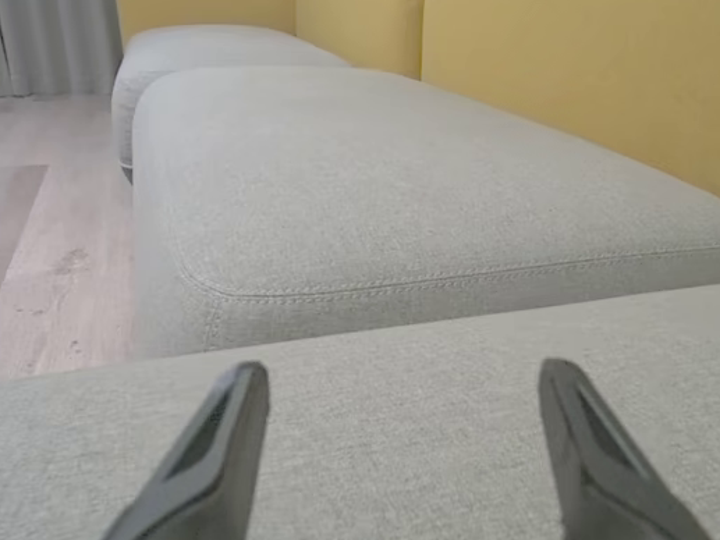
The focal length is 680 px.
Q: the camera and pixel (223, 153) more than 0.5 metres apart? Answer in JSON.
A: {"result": true}
